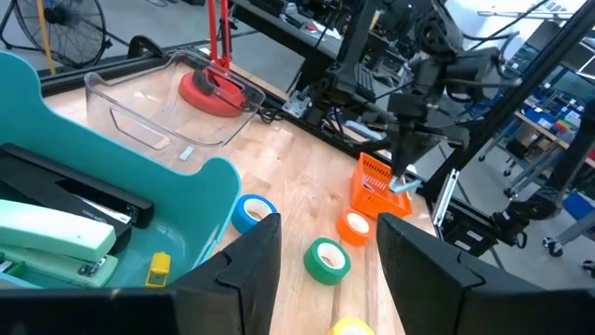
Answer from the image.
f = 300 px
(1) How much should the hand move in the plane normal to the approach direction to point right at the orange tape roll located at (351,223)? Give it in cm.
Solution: 7.5 right, then 19.9 down
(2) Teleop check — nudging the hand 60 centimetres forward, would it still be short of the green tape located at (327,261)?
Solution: Nope.
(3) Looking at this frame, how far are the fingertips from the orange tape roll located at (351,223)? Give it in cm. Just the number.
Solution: 40.5
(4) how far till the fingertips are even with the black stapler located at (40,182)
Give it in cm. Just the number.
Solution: 16.8
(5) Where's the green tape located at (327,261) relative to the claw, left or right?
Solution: right
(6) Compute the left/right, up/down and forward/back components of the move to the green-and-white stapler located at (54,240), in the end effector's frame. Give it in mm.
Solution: 206 left, then 78 down, then 107 forward
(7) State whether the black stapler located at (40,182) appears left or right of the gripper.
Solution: left
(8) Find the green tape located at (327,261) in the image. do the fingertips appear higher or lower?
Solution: Higher.
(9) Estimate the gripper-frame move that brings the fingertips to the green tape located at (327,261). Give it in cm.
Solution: 2.7 right, then 20.0 down, then 24.4 forward
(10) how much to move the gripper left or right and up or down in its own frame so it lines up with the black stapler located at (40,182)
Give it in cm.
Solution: 26.1 left, then 5.4 down
